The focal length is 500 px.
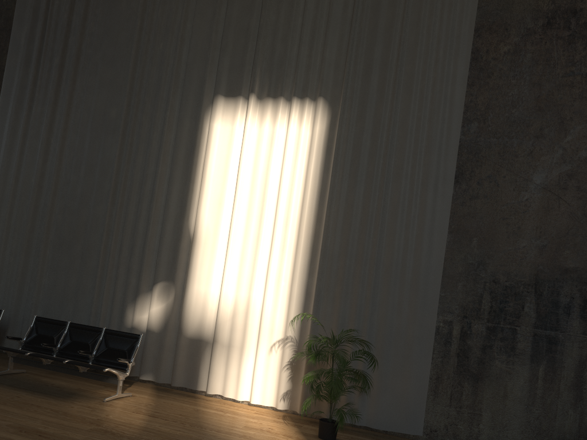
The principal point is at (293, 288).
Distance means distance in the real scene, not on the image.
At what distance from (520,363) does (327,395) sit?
244 centimetres

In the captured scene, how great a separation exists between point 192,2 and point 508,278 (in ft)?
20.6

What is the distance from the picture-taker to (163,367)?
7.47 m

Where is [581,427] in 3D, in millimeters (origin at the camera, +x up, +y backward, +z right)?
(-1661, -6015, 3439)

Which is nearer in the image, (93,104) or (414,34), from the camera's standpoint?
(414,34)

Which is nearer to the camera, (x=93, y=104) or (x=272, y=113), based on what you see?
(x=272, y=113)

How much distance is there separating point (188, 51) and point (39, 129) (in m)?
2.91

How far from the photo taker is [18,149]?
8472 mm

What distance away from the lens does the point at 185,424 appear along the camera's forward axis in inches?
226

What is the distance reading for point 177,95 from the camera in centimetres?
779

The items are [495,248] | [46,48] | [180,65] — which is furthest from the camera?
[46,48]

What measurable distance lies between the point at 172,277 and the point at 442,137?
4.26 metres

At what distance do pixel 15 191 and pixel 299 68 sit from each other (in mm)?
5172

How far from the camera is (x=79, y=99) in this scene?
8268 mm

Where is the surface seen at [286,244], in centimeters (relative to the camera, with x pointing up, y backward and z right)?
(60, -705, -9)

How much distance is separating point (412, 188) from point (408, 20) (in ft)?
7.61

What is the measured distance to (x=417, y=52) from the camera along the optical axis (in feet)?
22.0

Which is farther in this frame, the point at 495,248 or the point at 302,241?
the point at 302,241

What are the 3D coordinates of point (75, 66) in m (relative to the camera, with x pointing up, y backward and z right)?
(3.66, -8.29, -3.59)

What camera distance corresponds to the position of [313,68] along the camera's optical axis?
7.14 meters

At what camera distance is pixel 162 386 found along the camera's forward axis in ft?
25.1

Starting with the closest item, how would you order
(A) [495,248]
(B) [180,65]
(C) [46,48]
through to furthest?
1. (A) [495,248]
2. (B) [180,65]
3. (C) [46,48]

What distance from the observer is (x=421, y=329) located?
21.2 feet
